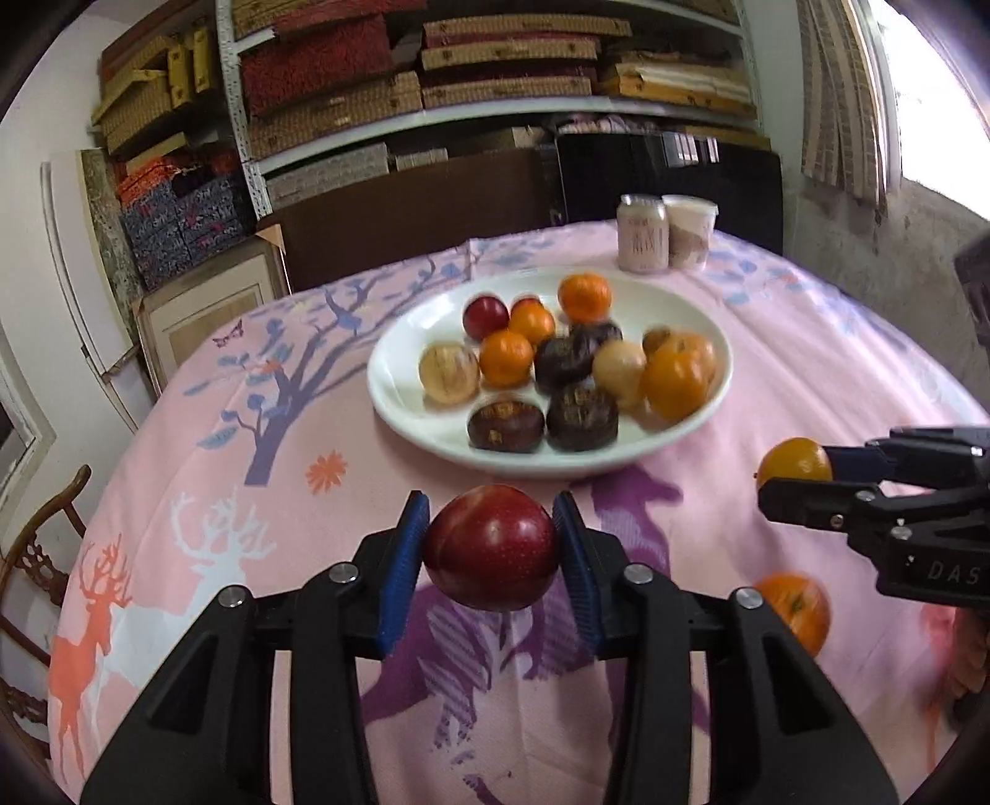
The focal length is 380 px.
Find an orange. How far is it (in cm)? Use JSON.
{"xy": [507, 353], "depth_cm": 24.1}
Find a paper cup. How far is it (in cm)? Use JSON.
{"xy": [692, 216], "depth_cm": 36.1}
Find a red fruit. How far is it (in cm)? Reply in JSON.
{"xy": [489, 546], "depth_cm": 9.4}
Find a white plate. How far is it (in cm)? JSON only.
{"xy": [641, 306], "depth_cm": 31.1}
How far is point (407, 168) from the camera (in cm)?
96.8
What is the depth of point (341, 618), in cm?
6.4
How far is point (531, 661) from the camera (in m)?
0.13
